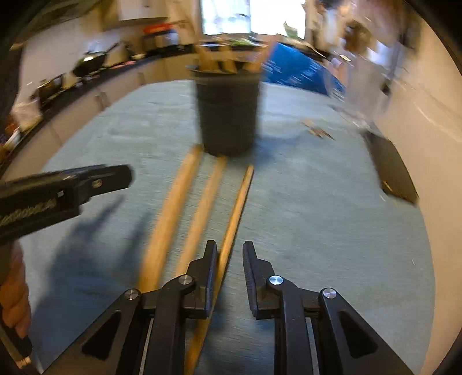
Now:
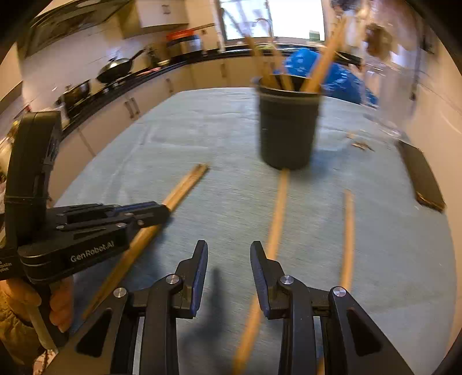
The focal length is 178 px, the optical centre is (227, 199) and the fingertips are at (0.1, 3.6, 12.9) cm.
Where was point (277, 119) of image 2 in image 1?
[213, 104]
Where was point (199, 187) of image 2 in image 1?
[137, 176]
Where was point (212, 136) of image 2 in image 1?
[161, 127]
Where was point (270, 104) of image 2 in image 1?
[205, 88]
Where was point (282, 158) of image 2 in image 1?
[220, 144]
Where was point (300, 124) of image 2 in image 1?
[235, 107]
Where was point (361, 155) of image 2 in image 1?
[317, 142]
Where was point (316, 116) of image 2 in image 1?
[257, 98]
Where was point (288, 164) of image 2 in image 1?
[225, 151]
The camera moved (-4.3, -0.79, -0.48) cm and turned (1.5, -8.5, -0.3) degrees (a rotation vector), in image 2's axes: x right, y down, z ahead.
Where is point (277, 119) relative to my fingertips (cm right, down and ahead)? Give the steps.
Match in image 1: (213, 104)
Lens distortion: too large to triangulate
Depth by eye ≈ 15.9 cm
Right of the camera ≈ 5.0 cm
Down from the camera ≈ -7.9 cm
From the fingertips = (right, down, depth) − fingertips = (5.0, -7.9, 15.9) − (0.1, 3.6, 12.9) = (4.9, -11.5, 3.0) cm
Would closing now pinch that exact spot? no
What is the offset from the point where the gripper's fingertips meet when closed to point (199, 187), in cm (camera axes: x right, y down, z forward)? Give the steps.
Match in image 1: (137, 176)
Lens distortion: too large to triangulate
Depth by eye ≈ 20.6 cm
Right of the camera = (x − centre x) × depth ÷ focal length = (199 − 227) × 20.6 ÷ 178 = -3.2 cm
Down from the camera = (y − centre y) × depth ÷ focal length = (187 − 199) × 20.6 ÷ 178 = -1.4 cm
From the fingertips = (right, down, depth) − fingertips = (-3.2, -1.4, 20.6) − (0.1, 3.6, 12.9) = (-3.3, -5.0, 7.7) cm
Would closing now pinch that exact spot? no
